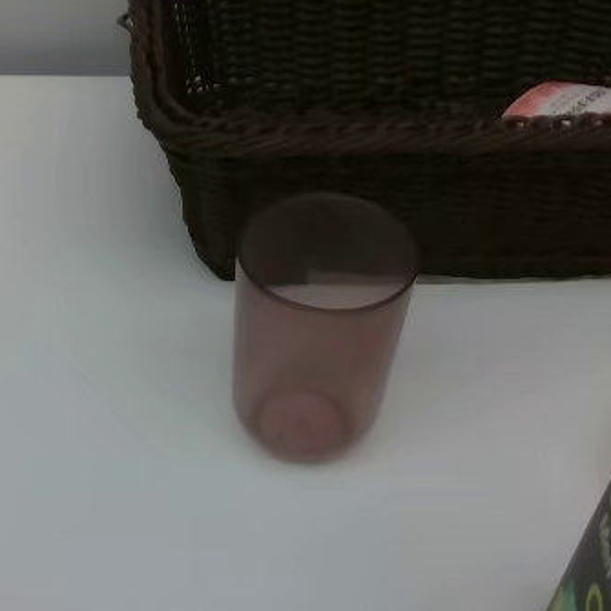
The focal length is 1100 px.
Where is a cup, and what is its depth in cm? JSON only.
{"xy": [320, 325], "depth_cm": 39.8}
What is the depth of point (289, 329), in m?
0.405
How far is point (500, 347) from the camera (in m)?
0.520
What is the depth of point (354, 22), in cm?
60.2
